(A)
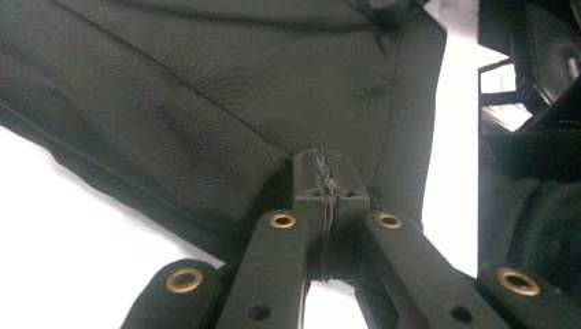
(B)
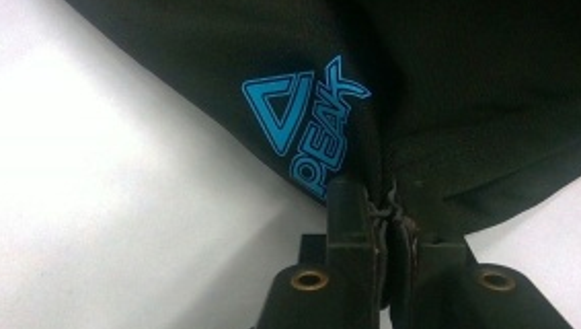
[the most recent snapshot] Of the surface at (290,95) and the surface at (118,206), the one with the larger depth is the surface at (118,206).
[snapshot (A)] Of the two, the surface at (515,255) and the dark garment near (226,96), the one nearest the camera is the dark garment near (226,96).
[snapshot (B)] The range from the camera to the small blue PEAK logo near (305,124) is 110 mm.
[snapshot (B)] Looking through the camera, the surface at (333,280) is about 72 mm away.
